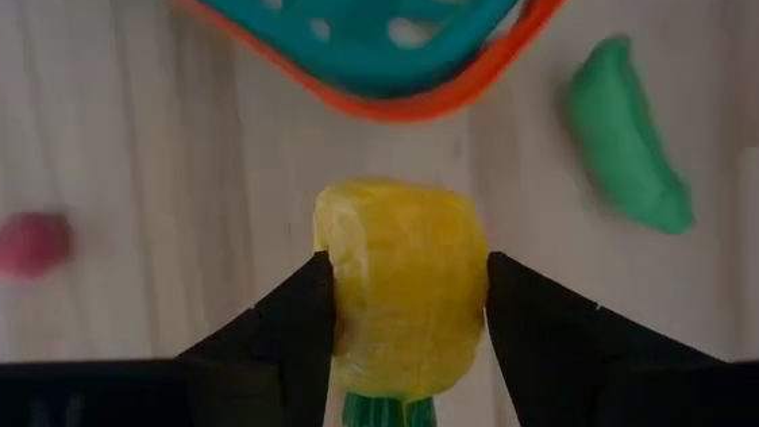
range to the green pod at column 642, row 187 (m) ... 0.200
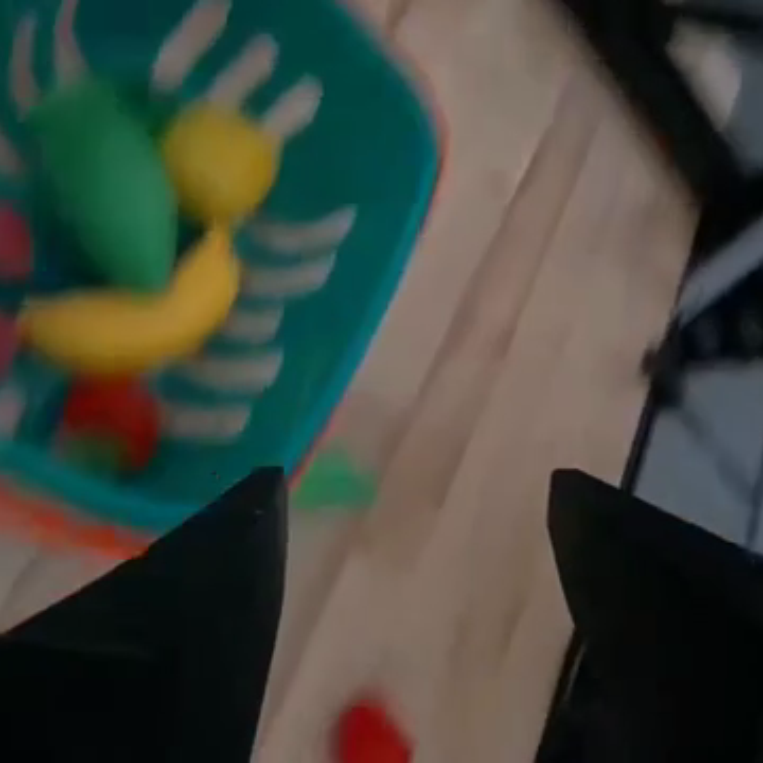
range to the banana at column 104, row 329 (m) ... 0.257
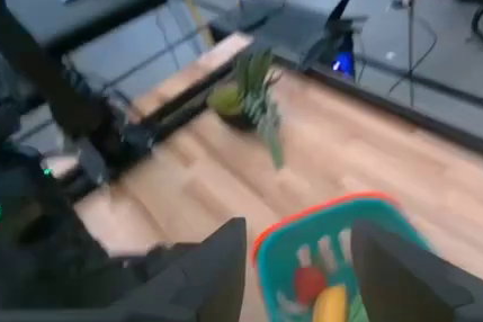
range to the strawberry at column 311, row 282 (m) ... 0.413
